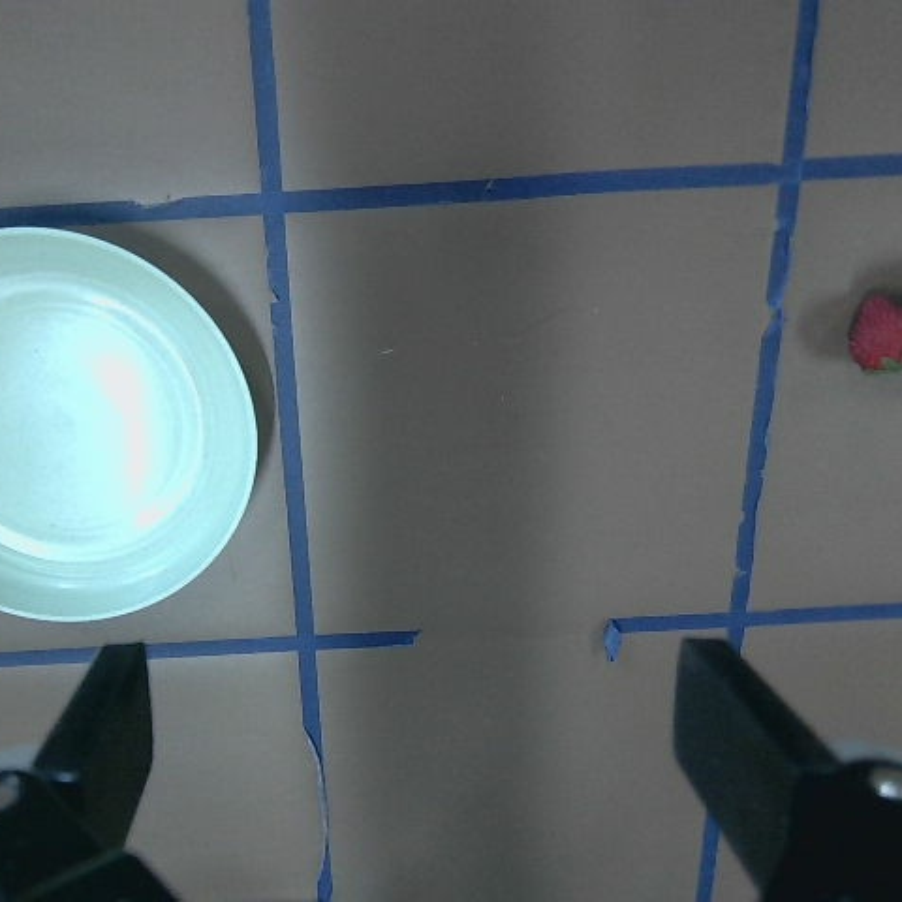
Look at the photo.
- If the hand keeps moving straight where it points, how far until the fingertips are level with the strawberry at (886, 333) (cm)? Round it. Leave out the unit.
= 26
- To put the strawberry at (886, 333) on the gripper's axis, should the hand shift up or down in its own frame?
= up
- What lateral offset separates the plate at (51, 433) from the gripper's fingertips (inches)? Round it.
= 6 left
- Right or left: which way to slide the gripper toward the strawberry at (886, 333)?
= right
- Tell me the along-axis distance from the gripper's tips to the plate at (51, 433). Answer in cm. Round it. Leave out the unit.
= 28
